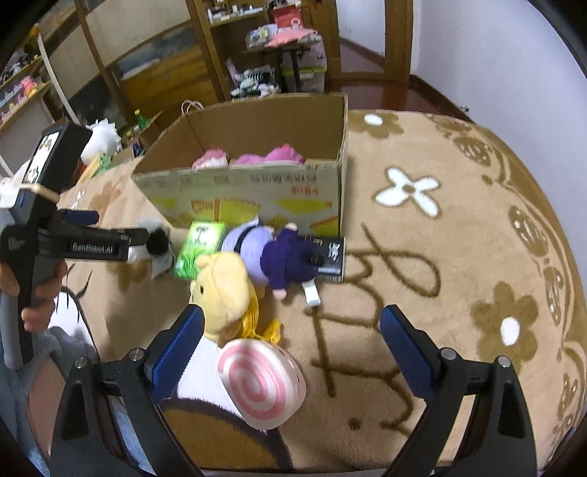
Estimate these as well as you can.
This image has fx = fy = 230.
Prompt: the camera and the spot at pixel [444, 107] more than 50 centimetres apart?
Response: yes

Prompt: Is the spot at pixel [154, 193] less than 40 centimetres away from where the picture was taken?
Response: yes

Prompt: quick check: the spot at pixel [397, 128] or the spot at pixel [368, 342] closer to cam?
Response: spot at pixel [368, 342]

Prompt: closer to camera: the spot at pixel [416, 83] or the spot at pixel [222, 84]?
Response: spot at pixel [222, 84]

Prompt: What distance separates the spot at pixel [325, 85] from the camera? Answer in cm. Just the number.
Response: 151.4

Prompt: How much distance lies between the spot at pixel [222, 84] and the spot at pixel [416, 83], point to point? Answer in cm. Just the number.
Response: 163.5

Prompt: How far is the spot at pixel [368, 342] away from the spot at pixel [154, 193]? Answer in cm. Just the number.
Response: 28.4

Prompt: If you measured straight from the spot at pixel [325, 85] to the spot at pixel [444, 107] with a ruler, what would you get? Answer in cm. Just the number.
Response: 97.2

